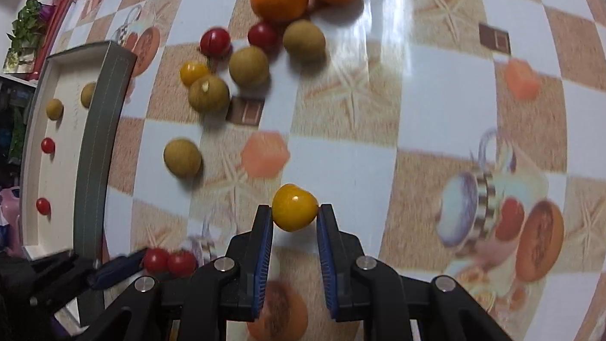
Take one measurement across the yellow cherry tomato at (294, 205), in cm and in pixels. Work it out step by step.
Physical span ≈ 2.1 cm
Edge pixels: (282, 229), (304, 189)
Span in pixels = √((304 - 282)² + (229 - 189)²) = 46 px
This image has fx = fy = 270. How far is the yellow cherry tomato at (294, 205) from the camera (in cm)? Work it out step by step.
Depth = focal length × physical span / span in pixels = 270 × 2.1 / 46 = 12.3 cm
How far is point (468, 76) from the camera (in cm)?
13.1
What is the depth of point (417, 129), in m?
0.14
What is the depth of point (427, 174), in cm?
13.2
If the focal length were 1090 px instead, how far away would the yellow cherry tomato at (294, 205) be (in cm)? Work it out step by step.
Depth = focal length × physical span / span in pixels = 1090 × 2.1 / 46 = 49.8 cm
